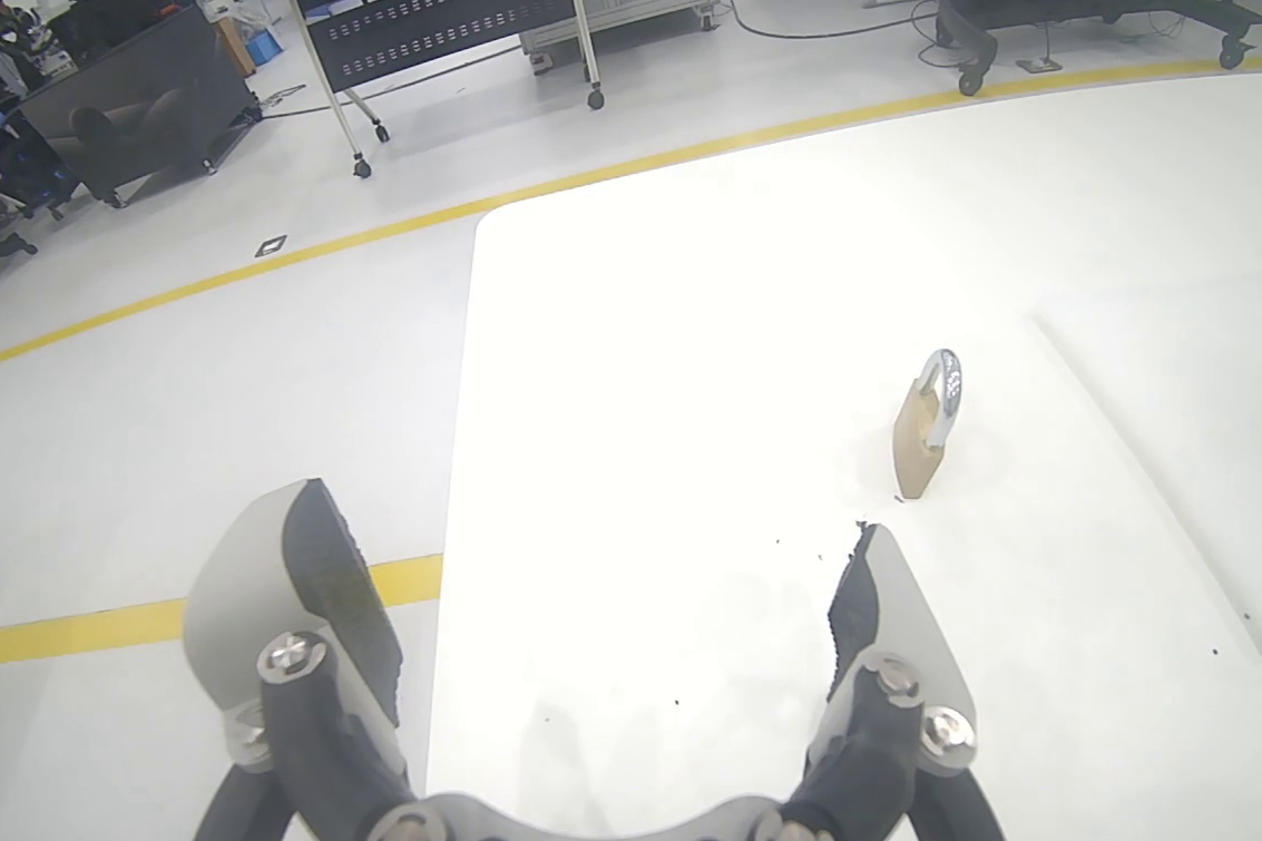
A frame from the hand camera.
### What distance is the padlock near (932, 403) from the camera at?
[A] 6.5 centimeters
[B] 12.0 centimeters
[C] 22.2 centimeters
C

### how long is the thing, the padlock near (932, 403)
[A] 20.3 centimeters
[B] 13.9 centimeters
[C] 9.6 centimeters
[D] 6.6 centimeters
D

